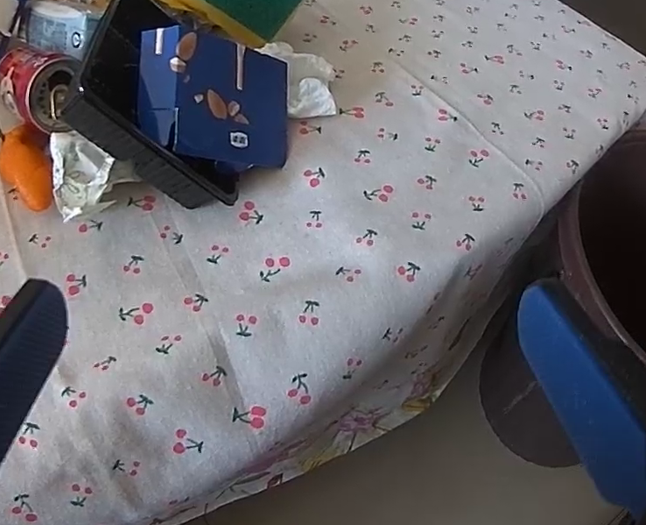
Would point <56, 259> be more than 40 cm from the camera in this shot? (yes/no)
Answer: No
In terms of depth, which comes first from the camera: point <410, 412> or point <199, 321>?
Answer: Point <199, 321>
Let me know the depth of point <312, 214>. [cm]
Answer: 31.0 cm
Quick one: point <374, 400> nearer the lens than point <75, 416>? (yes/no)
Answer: No
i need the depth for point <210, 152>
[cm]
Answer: 28.3 cm
